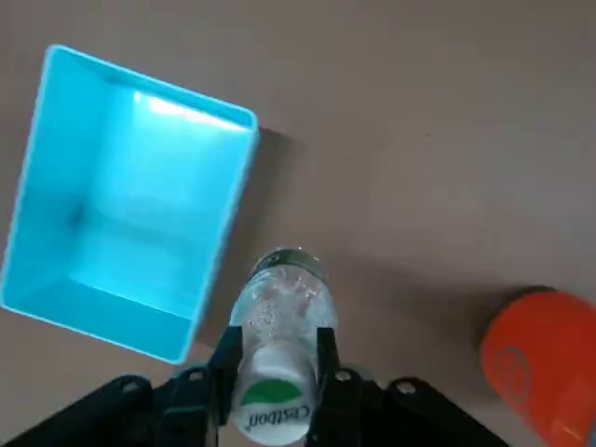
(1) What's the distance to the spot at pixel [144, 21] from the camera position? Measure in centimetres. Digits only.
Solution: 48.1
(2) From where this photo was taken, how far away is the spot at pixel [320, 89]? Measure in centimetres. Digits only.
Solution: 49.0
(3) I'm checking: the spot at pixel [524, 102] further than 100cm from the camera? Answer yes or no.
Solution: no
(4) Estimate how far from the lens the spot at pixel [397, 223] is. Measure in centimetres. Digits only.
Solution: 51.8
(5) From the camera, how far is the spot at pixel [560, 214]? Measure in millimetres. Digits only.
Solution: 511
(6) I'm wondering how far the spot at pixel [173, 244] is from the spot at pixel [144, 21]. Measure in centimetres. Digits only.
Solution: 30.6
